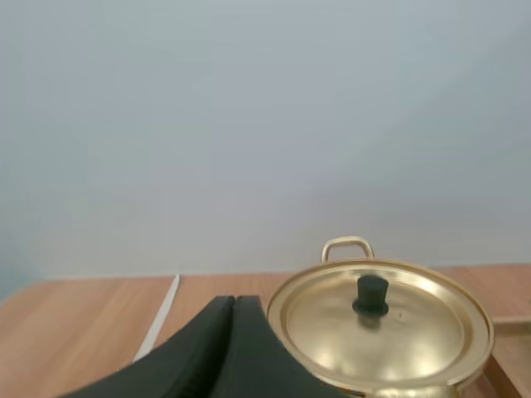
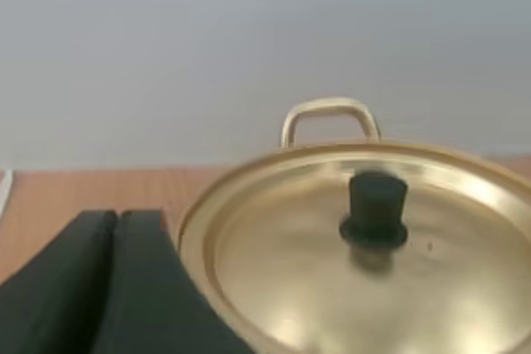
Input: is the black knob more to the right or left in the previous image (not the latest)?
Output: Right
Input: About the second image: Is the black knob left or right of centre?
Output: Right
